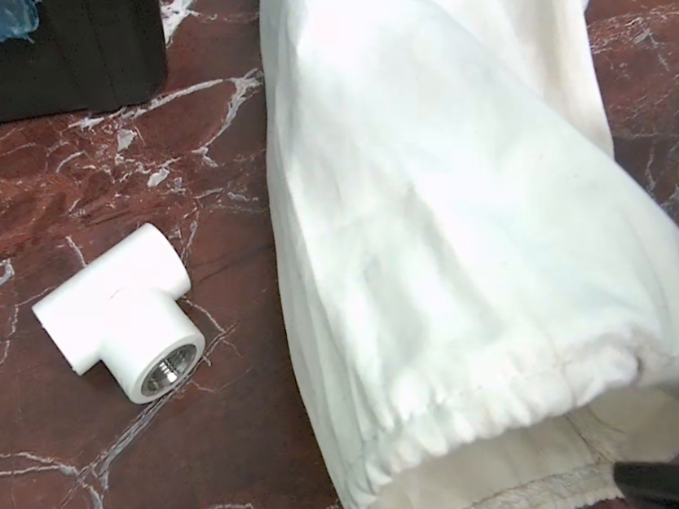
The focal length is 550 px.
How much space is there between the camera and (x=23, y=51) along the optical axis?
239mm

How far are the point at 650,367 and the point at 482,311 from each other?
3.7 centimetres

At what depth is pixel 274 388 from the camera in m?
0.23

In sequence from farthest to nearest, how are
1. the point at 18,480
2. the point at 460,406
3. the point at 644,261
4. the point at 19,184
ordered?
the point at 19,184
the point at 18,480
the point at 644,261
the point at 460,406

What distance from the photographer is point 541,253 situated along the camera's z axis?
0.14 metres

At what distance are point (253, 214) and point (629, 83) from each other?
207mm

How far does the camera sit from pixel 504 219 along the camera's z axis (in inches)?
5.92

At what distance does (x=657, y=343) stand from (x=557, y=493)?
6.6cm

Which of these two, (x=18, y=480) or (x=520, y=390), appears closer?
(x=520, y=390)

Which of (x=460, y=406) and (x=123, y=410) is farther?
(x=123, y=410)

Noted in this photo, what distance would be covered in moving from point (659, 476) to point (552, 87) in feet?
0.48

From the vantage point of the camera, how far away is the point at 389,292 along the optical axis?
144 millimetres

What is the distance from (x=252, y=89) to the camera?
30.9 cm

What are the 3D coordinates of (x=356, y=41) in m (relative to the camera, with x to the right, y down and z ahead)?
(0.003, -0.065, 0.192)

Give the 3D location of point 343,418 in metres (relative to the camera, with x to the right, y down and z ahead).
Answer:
(0.000, 0.039, 0.141)

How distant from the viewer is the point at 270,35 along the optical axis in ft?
0.74

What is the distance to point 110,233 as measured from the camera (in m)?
0.26

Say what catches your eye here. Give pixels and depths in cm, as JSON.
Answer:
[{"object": "pipe tee", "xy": [117, 316], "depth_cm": 20.2}]
